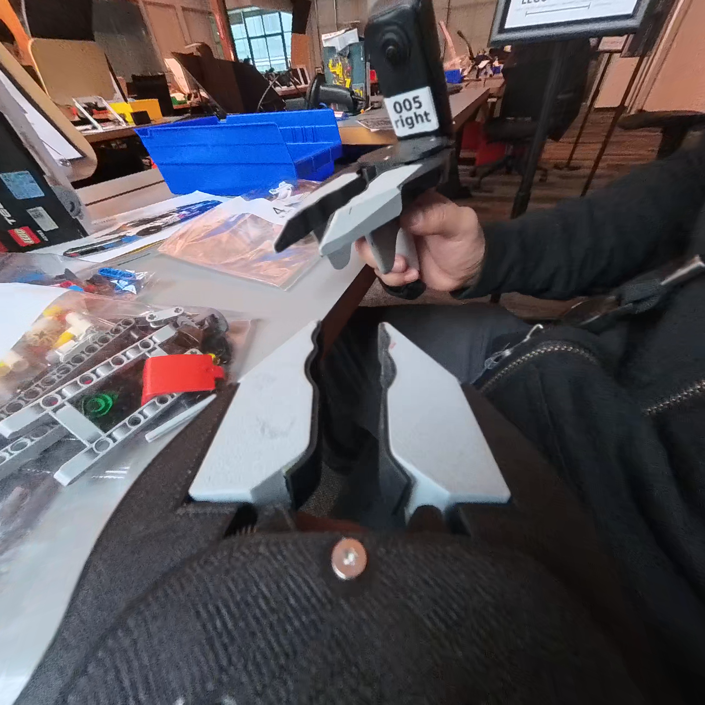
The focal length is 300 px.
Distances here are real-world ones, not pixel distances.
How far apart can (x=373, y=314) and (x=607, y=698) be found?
0.33 m

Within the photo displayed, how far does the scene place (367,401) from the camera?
0.29 m

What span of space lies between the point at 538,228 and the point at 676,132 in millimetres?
1008

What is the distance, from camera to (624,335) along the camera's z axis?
18.8 centimetres

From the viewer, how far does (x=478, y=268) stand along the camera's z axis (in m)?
0.28

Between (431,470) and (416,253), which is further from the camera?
(416,253)

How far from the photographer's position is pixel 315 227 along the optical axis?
0.21 metres

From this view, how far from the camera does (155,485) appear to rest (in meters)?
0.07

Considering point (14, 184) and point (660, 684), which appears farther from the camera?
point (14, 184)

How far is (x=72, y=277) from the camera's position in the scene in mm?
273

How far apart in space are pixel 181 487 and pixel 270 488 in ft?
0.06

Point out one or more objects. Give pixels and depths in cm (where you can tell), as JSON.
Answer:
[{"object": "instruction sheet", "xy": [145, 228], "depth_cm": 40.3}, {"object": "flat clear bag", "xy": [244, 244]}, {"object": "red panel", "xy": [179, 375], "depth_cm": 16.9}, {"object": "grey table", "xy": [244, 293], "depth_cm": 26.9}, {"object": "blue bin", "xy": [240, 152], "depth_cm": 46.7}]

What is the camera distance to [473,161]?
325.1 cm

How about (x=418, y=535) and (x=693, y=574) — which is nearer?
(x=418, y=535)

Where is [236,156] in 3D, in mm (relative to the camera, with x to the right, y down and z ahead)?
(-187, -314, 475)

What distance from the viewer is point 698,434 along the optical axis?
0.13 meters

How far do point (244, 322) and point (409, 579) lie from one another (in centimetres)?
21.6

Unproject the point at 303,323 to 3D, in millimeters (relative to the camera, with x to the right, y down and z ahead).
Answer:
(-38, -23, 231)
